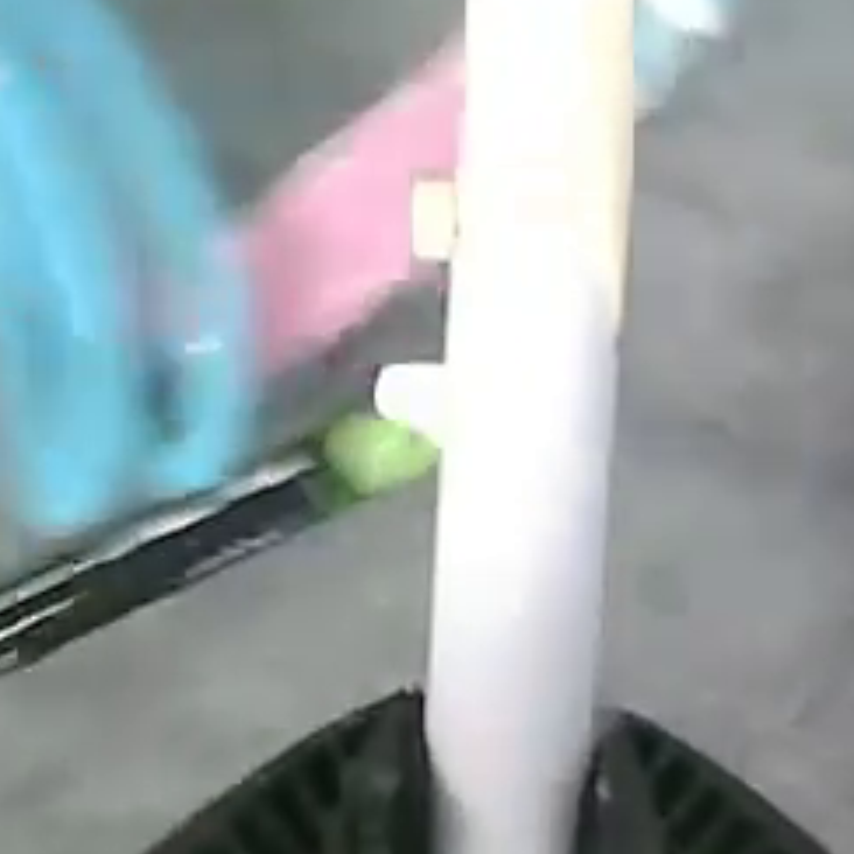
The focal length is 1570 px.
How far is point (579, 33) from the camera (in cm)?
12.0
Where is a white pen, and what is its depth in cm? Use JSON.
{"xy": [547, 295], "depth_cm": 12.1}
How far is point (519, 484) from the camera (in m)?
0.122
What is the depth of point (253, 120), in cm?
19.1
